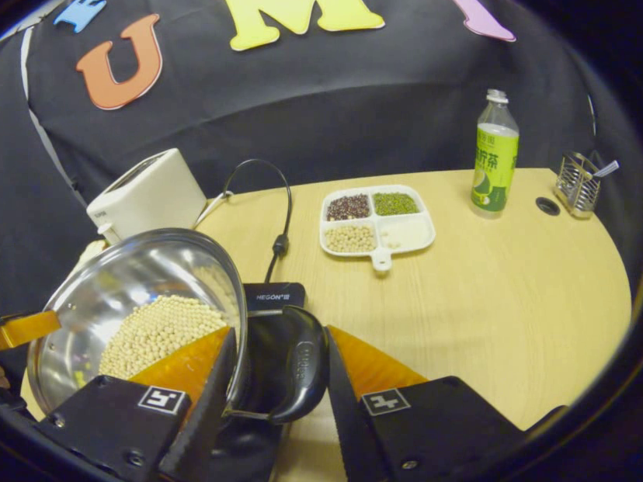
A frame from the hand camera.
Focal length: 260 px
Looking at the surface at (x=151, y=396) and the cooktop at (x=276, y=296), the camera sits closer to the surface at (x=151, y=396).
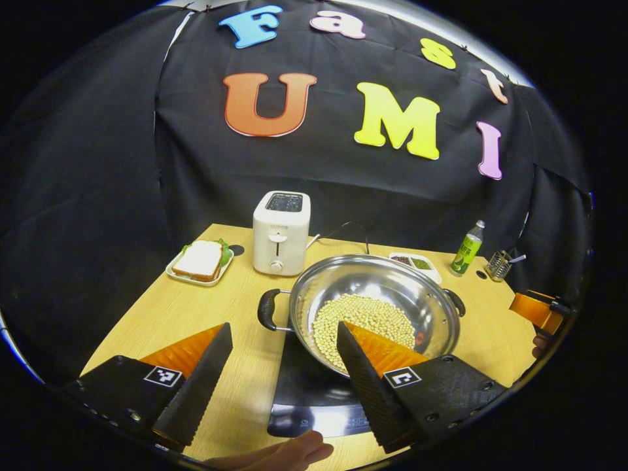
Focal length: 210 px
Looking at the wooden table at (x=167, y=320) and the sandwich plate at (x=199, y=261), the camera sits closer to the wooden table.
